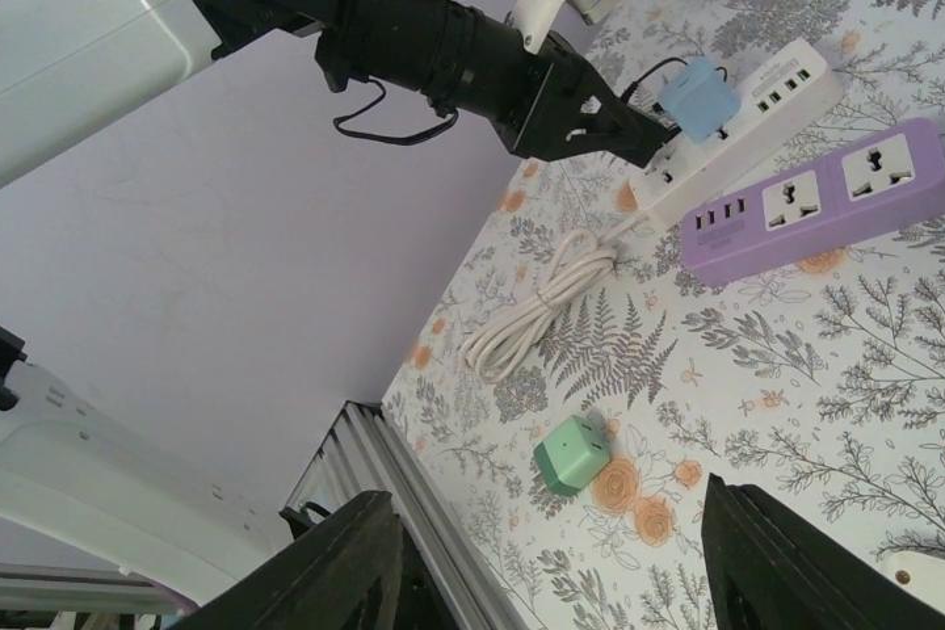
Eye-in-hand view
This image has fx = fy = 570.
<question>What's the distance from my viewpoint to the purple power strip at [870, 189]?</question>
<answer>approximately 31.8 cm</answer>
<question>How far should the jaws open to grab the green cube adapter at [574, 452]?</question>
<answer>approximately 5.4 cm</answer>
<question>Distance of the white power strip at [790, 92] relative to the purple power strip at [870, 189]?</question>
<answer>approximately 10.4 cm</answer>
